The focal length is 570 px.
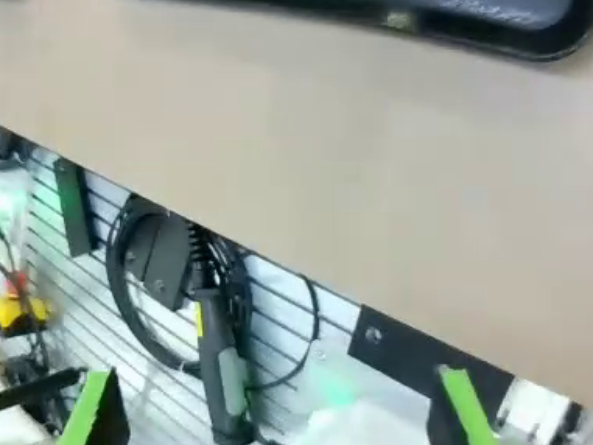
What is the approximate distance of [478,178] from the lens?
29.6cm

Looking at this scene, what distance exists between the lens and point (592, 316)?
265 mm

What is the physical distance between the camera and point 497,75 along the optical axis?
282mm

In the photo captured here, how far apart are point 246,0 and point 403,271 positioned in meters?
0.204

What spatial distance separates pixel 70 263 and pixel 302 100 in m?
0.574

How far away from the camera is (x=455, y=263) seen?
30.9cm

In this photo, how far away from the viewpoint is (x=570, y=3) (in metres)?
0.250

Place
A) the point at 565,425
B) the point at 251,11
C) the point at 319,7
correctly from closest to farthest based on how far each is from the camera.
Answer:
the point at 319,7
the point at 251,11
the point at 565,425

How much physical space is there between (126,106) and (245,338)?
0.919 feet

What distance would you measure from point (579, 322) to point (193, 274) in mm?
412

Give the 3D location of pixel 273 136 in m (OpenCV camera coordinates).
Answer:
(-0.015, -0.058, 0.376)

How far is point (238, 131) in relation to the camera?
0.393 meters

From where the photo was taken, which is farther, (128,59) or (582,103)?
(128,59)

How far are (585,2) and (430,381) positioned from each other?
0.337 m

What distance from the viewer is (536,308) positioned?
11.15 inches

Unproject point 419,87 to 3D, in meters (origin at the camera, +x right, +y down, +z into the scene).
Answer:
(0.070, -0.077, 0.310)

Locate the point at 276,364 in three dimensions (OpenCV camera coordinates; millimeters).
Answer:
(-21, 151, 584)

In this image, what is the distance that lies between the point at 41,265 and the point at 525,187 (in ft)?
2.594

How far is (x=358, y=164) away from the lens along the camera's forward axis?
0.340m

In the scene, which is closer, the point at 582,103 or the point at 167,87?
the point at 582,103

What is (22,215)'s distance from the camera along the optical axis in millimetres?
867

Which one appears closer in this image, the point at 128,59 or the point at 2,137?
the point at 128,59

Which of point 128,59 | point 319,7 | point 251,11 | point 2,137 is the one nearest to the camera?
point 319,7
